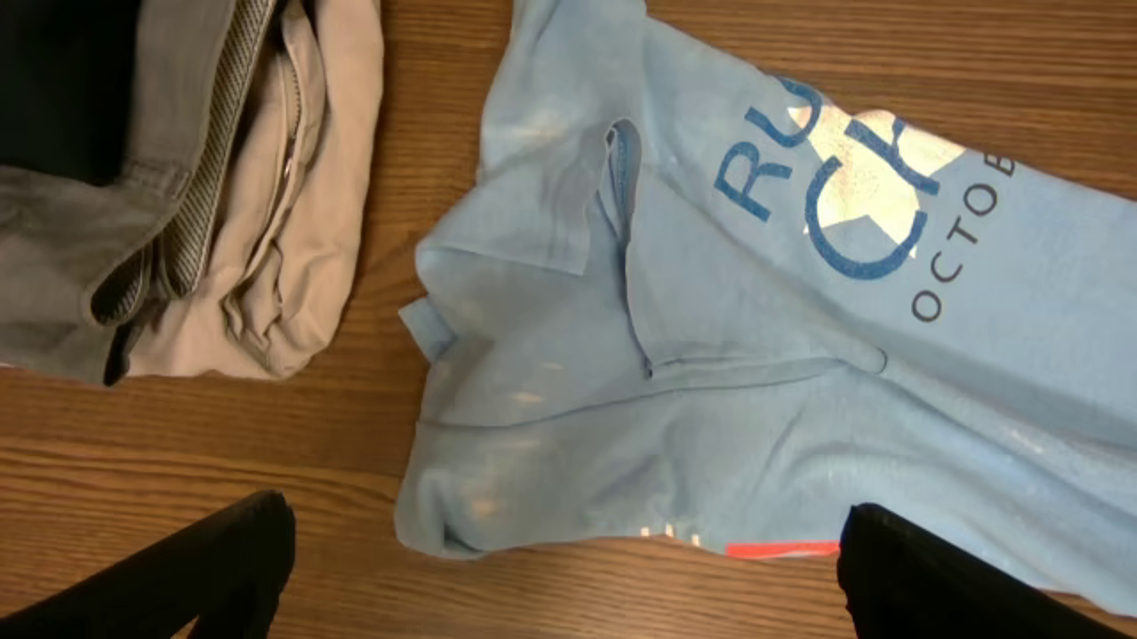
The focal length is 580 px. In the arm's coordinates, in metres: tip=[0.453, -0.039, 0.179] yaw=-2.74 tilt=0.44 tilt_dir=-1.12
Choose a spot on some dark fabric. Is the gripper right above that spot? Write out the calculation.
Dark fabric: pixel (64, 36)
Going straight down, the gripper lands at: (578, 384)
Gap right in the picture ≈ -0.150 m
Gap up in the picture ≈ 0.116 m
Picture right, in the arm's axes = (cos(yaw), sin(yaw)) = (cos(-2.74), sin(-2.74)) = (-0.920, -0.391)
Picture up, in the arm's axes = (-sin(yaw), cos(yaw)) = (0.391, -0.920)
Move = gap right × picture right + gap up × picture up = -0.150 × (-0.920, -0.391) + 0.116 × (0.391, -0.920) = (0.183, -0.048) m
Target = tip + move = (0.453, -0.039) + (0.183, -0.048) = (0.636, -0.087) m
Length of the move = √(0.183² + (-0.048)²) = 0.189 m
Lined up (within 0.02 m)? 0.189 ≥ 0.02, so no
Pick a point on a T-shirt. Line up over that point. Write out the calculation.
T-shirt: pixel (775, 316)
Going straight down, the gripper lands at: (578, 384)
Gap right in the picture ≈ 0.094 m
Gap up in the picture ≈ 0.034 m
Picture right, in the arm's axes = (cos(yaw), sin(yaw)) = (cos(-2.74), sin(-2.74)) = (-0.920, -0.391)
Picture up, in the arm's axes = (-sin(yaw), cos(yaw)) = (0.391, -0.920)
Move = gap right × picture right + gap up × picture up = 0.094 × (-0.920, -0.391) + 0.034 × (0.391, -0.920) = (-0.073, -0.068) m
Target = tip + move = (0.453, -0.039) + (-0.073, -0.068) = (0.380, -0.107) m
Length of the move = √((-0.073)² + (-0.068)²) = 0.100 m
Already lined up (within 0.02 m)? 0.100 ≥ 0.02, so no
